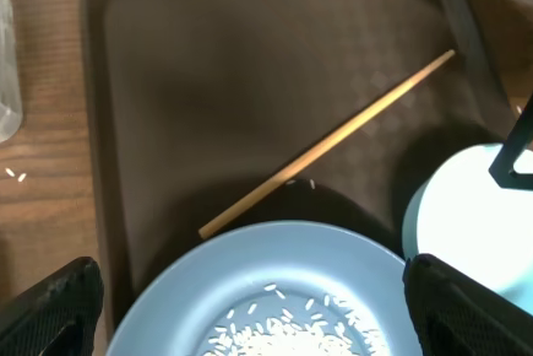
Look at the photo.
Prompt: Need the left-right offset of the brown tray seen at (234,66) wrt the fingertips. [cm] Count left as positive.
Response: 1.5

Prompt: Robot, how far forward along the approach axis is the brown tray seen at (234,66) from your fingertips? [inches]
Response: 8.6

